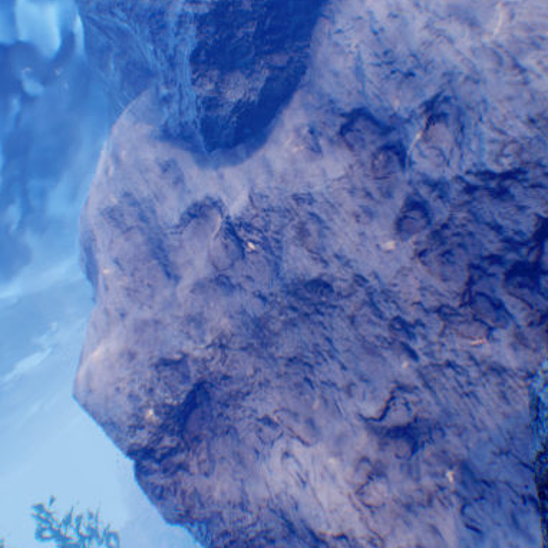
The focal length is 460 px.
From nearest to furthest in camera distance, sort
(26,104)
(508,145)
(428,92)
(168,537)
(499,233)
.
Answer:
(508,145)
(499,233)
(428,92)
(26,104)
(168,537)

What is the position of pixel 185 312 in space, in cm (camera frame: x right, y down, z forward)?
(-137, 56, 714)

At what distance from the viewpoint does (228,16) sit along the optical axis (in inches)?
249

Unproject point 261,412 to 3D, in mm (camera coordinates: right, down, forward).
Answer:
(-190, 1906, 6743)

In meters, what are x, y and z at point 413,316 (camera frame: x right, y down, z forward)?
(1.71, 0.49, 5.87)

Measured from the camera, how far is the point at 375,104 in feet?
20.3

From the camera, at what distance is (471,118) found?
512 centimetres

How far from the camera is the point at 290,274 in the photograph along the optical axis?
657 cm

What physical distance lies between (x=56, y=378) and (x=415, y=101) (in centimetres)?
3375

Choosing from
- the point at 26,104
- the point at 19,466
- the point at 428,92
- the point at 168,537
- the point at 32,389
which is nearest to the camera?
the point at 428,92

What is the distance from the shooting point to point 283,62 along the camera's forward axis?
22.4ft

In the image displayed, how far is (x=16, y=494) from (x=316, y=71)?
93646mm

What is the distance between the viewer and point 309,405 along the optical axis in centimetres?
665

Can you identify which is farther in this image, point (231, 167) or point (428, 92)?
point (231, 167)

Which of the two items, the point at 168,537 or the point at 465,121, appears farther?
the point at 168,537

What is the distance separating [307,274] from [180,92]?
148 inches

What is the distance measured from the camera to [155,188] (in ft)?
26.5

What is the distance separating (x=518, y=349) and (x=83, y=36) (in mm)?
9532

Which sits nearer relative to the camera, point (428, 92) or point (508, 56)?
point (508, 56)

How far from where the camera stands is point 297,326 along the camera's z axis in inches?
262

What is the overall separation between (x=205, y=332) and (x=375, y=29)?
4.94m

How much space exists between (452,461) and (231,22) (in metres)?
6.47

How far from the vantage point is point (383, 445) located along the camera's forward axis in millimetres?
6105
